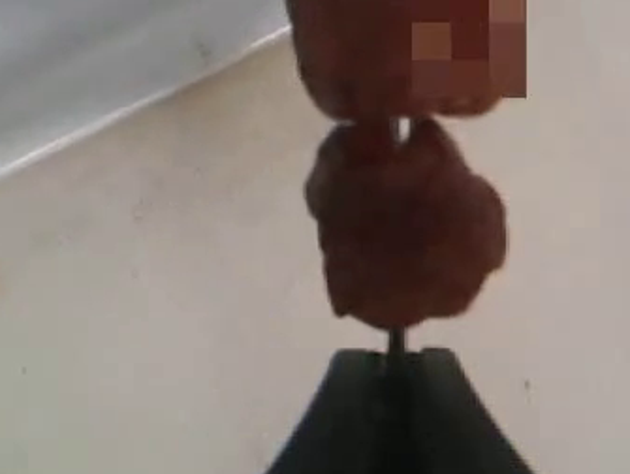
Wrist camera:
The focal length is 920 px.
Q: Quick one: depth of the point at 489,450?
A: 9.1 centimetres
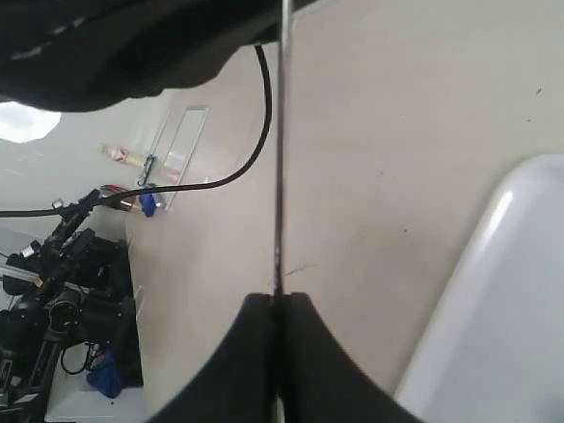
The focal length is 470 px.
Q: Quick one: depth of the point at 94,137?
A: 203.5 centimetres
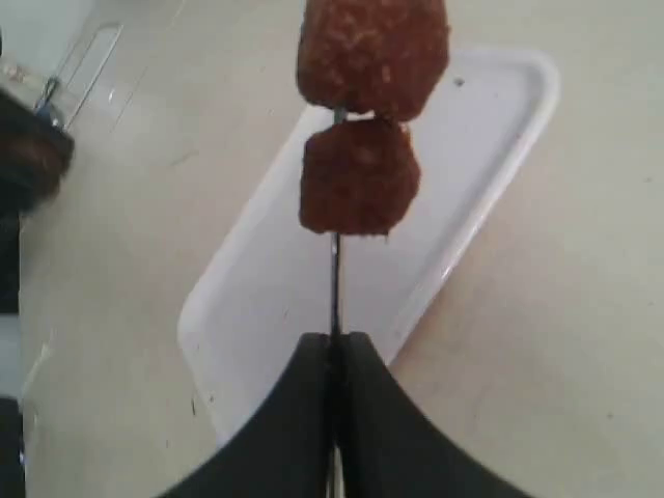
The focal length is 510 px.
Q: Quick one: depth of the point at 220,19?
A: 66.1 centimetres
